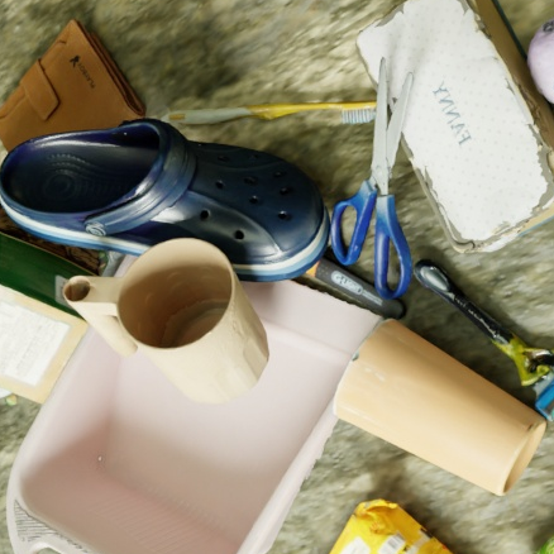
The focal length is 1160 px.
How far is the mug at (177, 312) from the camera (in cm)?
81.6
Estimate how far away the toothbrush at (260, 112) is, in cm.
86.7
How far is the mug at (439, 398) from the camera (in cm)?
77.2
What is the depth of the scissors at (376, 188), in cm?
78.0
